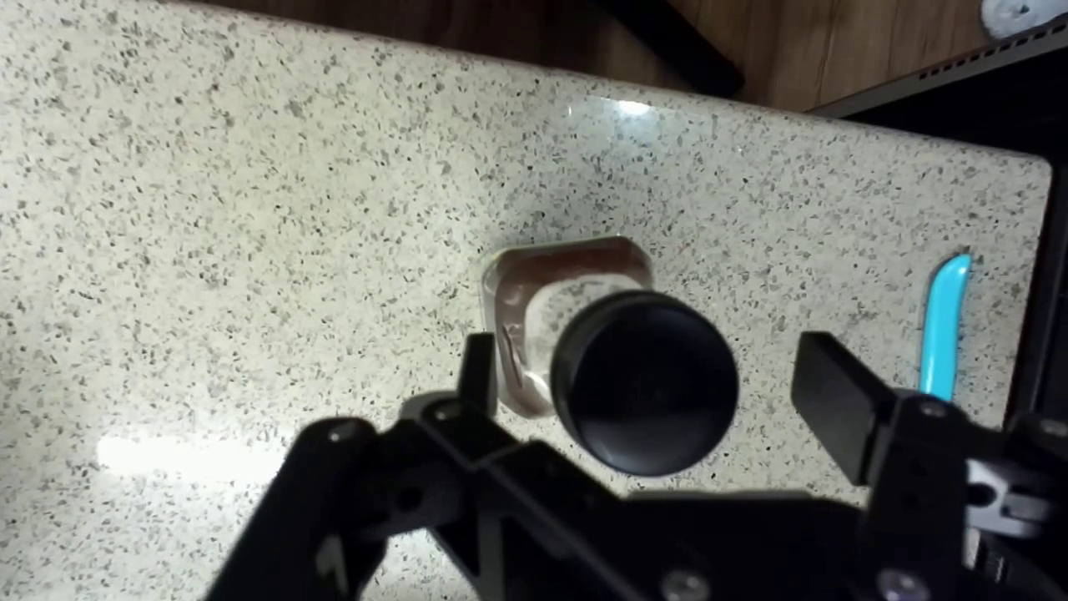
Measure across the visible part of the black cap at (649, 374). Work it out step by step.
Real size ≈ 4.4 cm
Opposite edges: (586, 450), (700, 315)
Apparent size = √((700 − 586)² + (450 − 315)²) = 177 px
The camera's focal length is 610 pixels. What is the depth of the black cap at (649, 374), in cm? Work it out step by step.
Depth = focal length × real size ÷ apparent size = 610 × 4.4 ÷ 177 = 15.2 cm
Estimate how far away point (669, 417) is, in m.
0.150
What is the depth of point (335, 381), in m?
0.340
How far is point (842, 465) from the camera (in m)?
0.139
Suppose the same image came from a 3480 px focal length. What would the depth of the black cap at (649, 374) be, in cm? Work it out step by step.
Depth = focal length × real size ÷ apparent size = 3480 × 4.4 ÷ 177 = 86.5 cm
